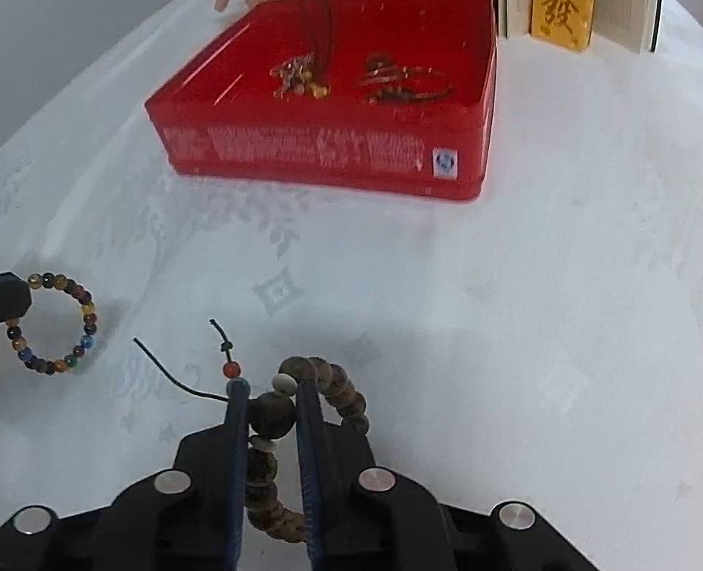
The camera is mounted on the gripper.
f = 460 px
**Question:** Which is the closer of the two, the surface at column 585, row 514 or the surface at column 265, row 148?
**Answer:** The surface at column 585, row 514

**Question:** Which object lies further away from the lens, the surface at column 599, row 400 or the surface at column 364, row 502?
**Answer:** The surface at column 599, row 400

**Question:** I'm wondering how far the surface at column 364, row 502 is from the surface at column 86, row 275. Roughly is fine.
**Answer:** 29 centimeters

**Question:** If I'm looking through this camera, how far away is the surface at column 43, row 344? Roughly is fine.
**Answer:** 25 centimeters

